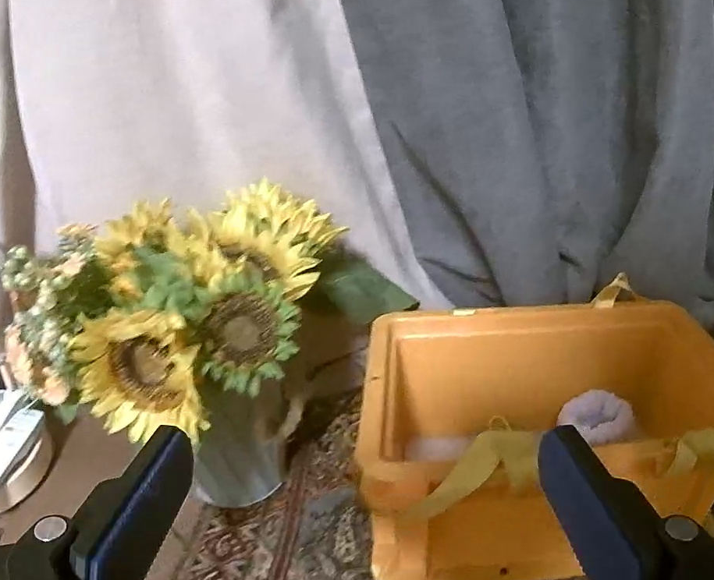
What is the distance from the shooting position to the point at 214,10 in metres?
0.363

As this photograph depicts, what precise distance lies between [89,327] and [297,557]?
25.3cm

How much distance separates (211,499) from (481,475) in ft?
0.917

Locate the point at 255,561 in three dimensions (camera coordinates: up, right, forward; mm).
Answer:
(-229, -87, 353)

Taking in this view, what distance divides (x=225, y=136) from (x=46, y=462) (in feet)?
1.403

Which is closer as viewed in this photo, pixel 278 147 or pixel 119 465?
pixel 278 147

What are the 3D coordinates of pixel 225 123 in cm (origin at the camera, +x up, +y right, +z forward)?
(16.0, -12.6, 43.0)

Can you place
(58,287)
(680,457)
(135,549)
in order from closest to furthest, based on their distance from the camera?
(135,549) < (680,457) < (58,287)

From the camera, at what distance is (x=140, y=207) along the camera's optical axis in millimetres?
359

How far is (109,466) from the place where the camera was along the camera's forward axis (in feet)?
1.537

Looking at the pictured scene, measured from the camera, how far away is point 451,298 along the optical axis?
56.0cm

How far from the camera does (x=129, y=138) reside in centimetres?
41.2

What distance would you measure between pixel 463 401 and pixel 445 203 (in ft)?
0.668

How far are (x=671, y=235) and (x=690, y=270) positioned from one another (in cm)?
6.0

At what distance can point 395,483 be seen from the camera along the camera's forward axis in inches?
10.07

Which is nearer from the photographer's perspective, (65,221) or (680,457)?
(680,457)

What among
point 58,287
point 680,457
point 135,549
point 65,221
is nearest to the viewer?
point 135,549

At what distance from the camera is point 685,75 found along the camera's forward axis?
0.980ft

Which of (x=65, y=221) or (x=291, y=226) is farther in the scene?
(x=65, y=221)

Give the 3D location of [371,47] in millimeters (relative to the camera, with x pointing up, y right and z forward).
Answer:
(234, 13, 422)

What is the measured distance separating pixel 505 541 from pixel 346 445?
0.219 meters

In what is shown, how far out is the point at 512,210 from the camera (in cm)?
41.6

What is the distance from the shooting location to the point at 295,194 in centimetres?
43.5
